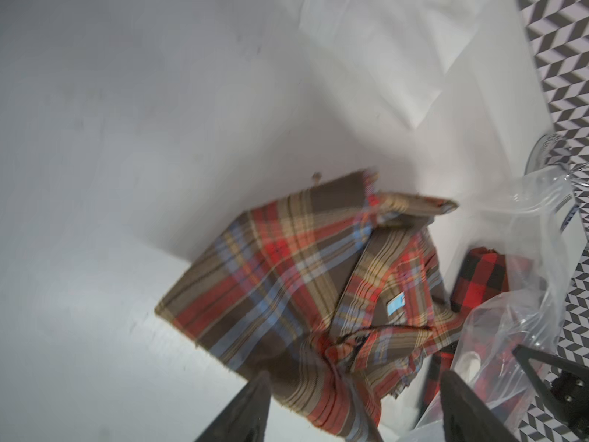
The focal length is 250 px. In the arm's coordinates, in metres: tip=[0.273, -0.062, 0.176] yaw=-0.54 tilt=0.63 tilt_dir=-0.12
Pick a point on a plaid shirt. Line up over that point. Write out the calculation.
Plaid shirt: at (310, 297)
Where the gripper would land: (243, 266)
Gap right in the image ≈ 0.058 m
Gap up in the image ≈ -0.043 m
Image right, in the arm's axes = (cos(yaw), sin(yaw)) = (cos(-0.54), sin(-0.54)) = (0.858, -0.514)
Image up, in the arm's axes = (-sin(yaw), cos(yaw)) = (0.514, 0.858)
Move = gap right * image right + gap up * image up = 0.058 * (0.858, -0.514) + (-0.043) * (0.514, 0.858) = (0.028, -0.067) m
New position = tip + move = (0.273, -0.062) + (0.028, -0.067) = (0.301, -0.129) m
Distance to move = sqrt(0.028^2 + (-0.067)^2) = 0.073 m
Lined up before moving (within 0.02 m)? 0.073 >= 0.02, so no
